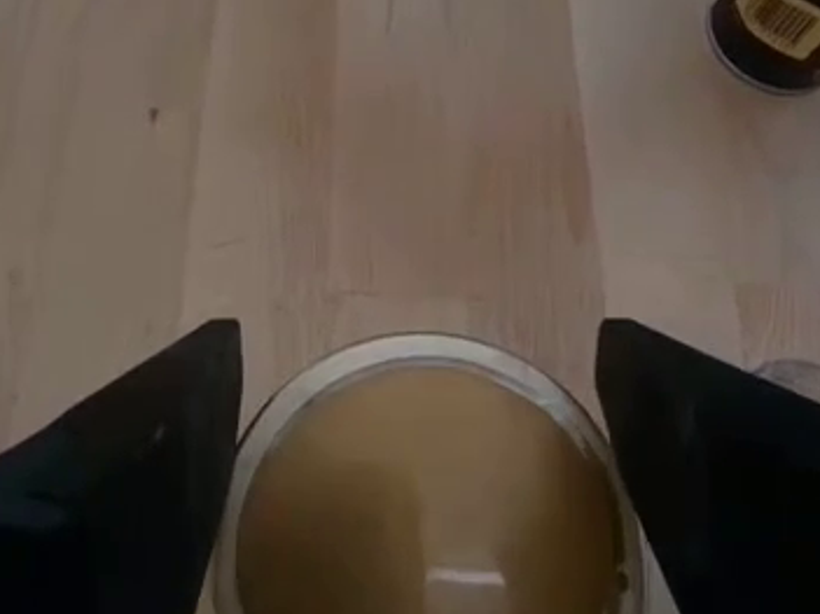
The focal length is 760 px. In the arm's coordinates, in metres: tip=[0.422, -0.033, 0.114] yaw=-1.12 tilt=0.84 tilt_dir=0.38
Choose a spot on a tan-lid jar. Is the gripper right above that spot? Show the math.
Tan-lid jar: pixel (431, 496)
Spot straight below the gripper: (424, 355)
Error right in the image ≈ 0.001 m
Error up in the image ≈ -0.019 m
Image right, in the arm's axes = (cos(yaw), sin(yaw)) = (cos(-1.12), sin(-1.12)) = (0.436, -0.900)
Image up, in the arm's axes = (-sin(yaw), cos(yaw)) = (0.900, 0.436)
Move = error right × image right + error up × image up = 0.001 × (0.436, -0.900) + (-0.019) × (0.900, 0.436) = (-0.017, -0.009) m
Goal = tip + move = (0.422, -0.033) + (-0.017, -0.009) = (0.405, -0.042) m
Distance to move = √((-0.017)² + (-0.009)²) = 0.019 m
Lined up (within 0.02 m)? 0.019 < 0.02, so yes
